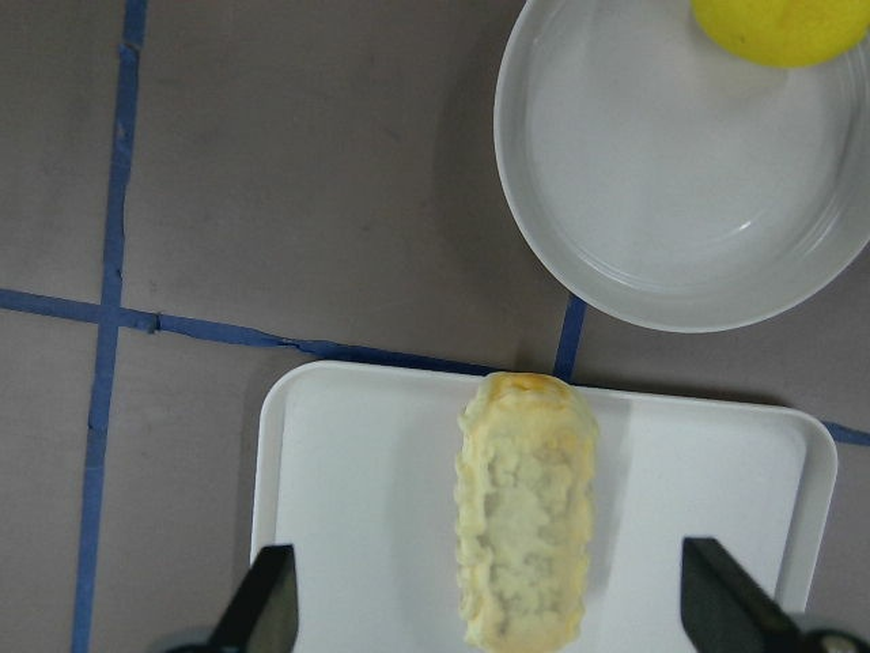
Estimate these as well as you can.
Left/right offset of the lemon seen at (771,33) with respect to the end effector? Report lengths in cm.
Right: 13 cm
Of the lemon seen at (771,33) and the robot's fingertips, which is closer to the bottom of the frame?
The robot's fingertips
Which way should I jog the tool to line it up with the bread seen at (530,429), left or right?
Right
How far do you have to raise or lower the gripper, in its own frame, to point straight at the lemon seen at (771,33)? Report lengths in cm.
Up: 17 cm
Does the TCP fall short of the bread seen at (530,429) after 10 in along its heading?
No
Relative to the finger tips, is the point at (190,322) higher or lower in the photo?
Higher
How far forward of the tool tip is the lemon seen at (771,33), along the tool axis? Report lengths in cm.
Roughly 13 cm
